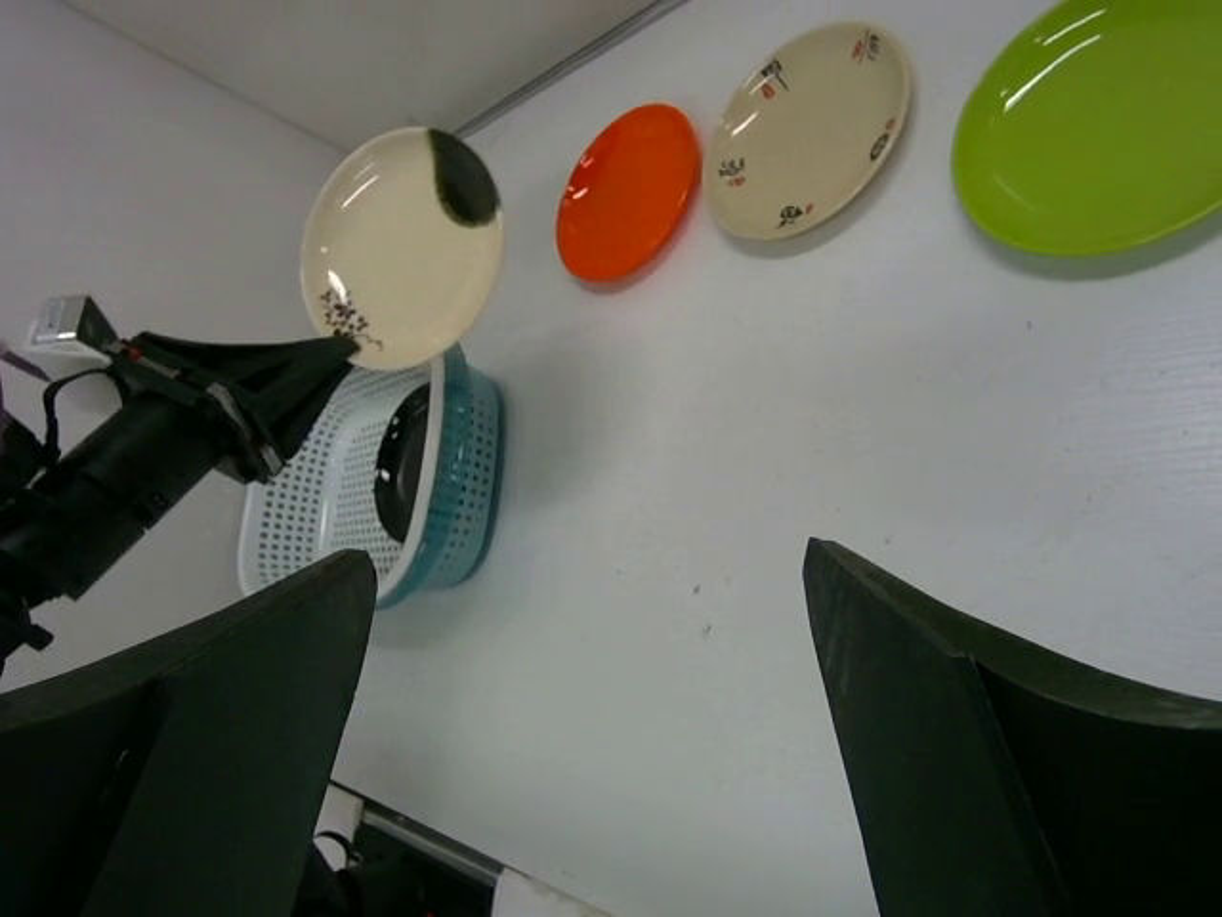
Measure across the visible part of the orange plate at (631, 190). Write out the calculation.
Real span ≈ 14.6 cm
Edges: (585, 280), (671, 108)
Apparent span = √((671 - 585)² + (280 - 108)²) = 192 px
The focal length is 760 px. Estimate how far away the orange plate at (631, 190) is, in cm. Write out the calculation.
Distance from the camera = focal length × real span / apparent span = 760 × 14.6 / 192 = 57.8 cm
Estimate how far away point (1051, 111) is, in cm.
38.3
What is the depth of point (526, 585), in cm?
58.7
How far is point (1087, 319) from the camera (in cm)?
35.4
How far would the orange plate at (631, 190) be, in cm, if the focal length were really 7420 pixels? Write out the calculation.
Distance from the camera = focal length × real span / apparent span = 7420 × 14.6 / 192 = 564.2 cm
